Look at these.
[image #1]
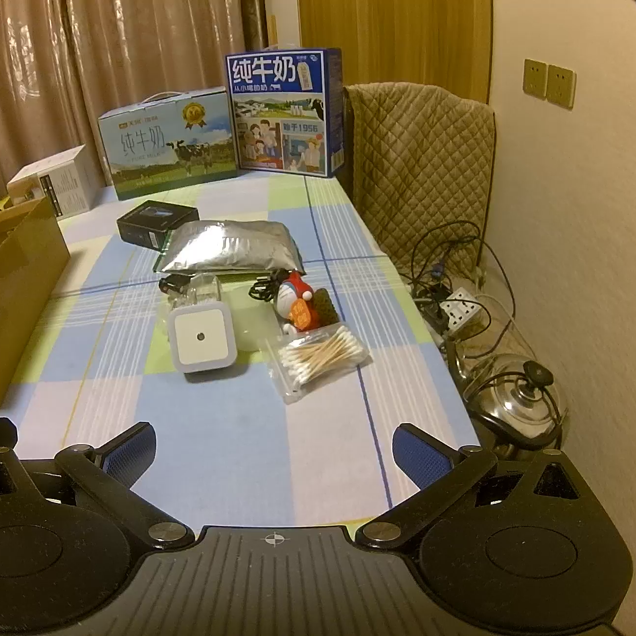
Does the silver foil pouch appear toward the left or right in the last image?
left
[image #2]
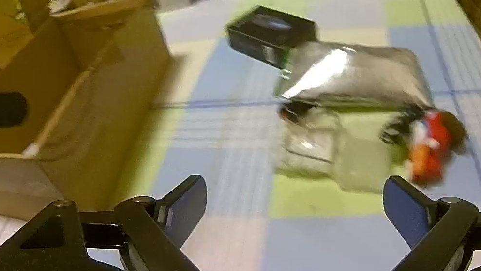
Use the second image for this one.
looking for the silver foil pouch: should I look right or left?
right
